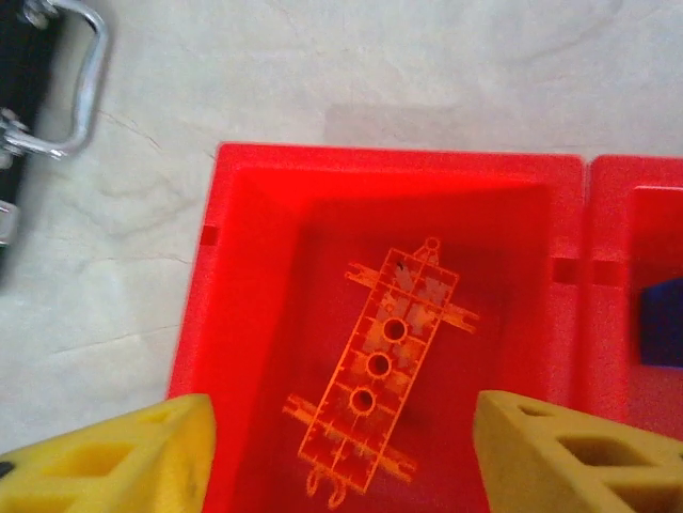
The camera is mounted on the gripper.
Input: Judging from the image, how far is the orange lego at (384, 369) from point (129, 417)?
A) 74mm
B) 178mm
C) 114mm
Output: C
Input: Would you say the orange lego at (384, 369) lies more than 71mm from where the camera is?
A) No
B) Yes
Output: B
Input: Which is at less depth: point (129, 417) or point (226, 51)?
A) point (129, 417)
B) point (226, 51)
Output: A
